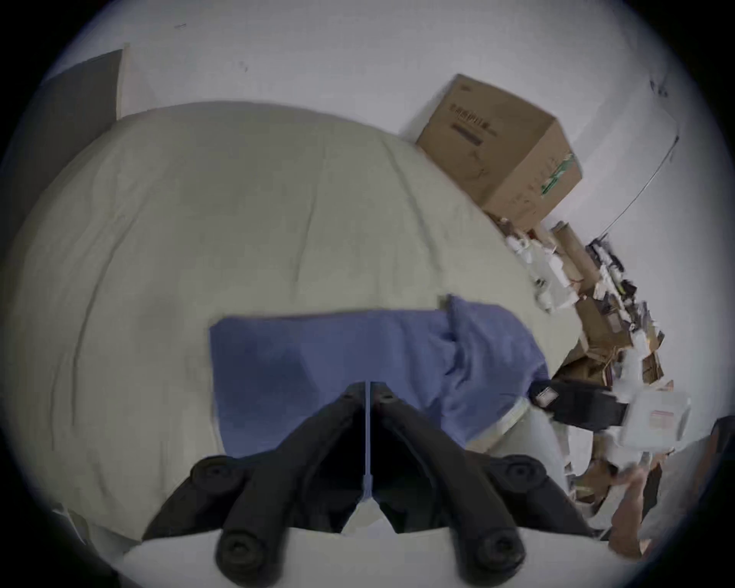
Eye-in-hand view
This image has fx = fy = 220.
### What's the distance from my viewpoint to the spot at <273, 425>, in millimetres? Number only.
136

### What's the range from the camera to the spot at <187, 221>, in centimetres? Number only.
19.6

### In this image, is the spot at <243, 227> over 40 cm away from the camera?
No

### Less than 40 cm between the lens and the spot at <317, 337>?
Yes

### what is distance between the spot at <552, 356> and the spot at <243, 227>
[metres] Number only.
0.612

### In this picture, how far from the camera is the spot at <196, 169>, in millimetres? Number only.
245

